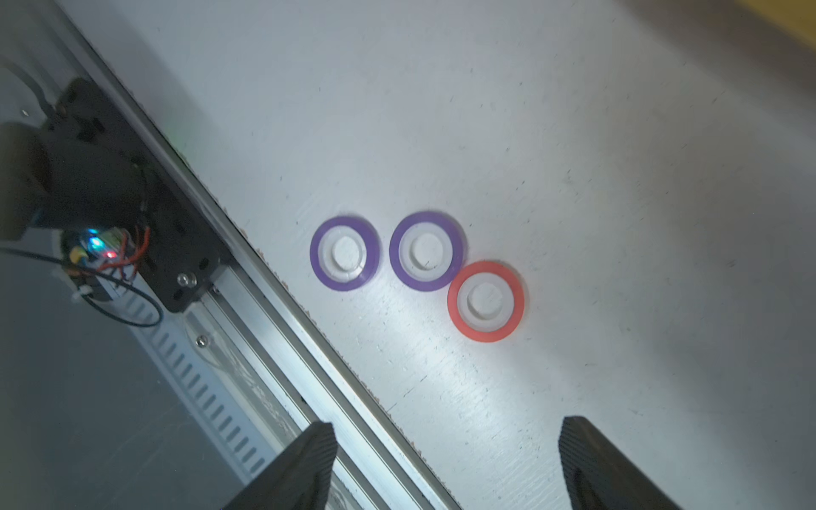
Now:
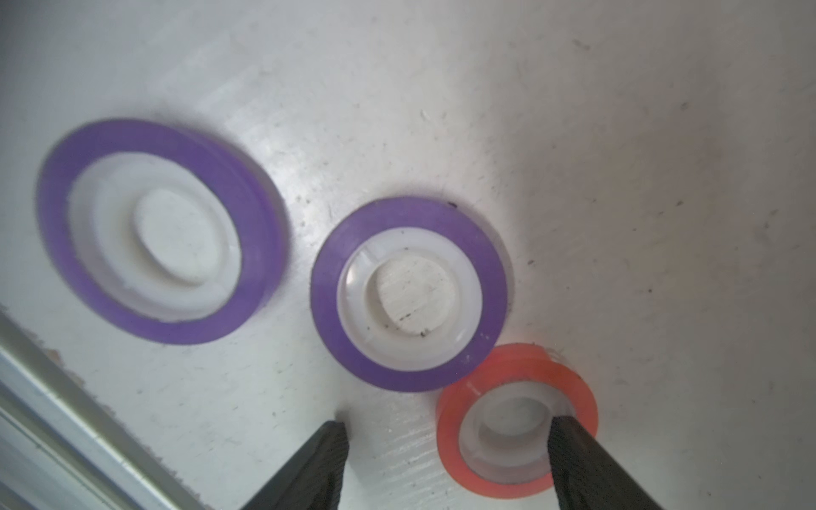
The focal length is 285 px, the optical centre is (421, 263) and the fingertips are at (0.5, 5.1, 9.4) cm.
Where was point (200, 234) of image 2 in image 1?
[353, 250]
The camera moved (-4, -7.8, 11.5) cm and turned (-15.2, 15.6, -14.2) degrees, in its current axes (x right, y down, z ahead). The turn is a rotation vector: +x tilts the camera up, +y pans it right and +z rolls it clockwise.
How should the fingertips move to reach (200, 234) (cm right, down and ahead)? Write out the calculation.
In image 1: (353, 250)
Lens distortion: small
With the camera's turn undone = (353, 250) rotated by (15.2, -15.6, 14.2) degrees = (273, 135)
Shift in y = 135 − 234 = -99 px
Pixels from centre = 135 − 263 = -128 px
Depth = (focal length × move down − pixels from centre × move ahead) ÷ shift = (285 × (-7.8) − (-128) × 11.5) ÷ (-99) = (-2223 − (-1472)) ÷ (-99) = -751 ÷ (-99) = 7.6 cm
Right of the camera = (x − centre x) × depth ÷ focal length = (200 − 421) × 7.6 ÷ 285 = -5.9 cm
Down from the camera = (y − centre y) × depth ÷ focal length = (234 − 263) × 7.6 ÷ 285 = -0.8 cm
Offset = (right, down, depth) − fingertips = (-5.9, -0.8, 7.6) − (0.5, 5.1, 9.4) = (-6.4, -5.9, -1.8) cm
If I closed now, would that point be between the fingertips? no
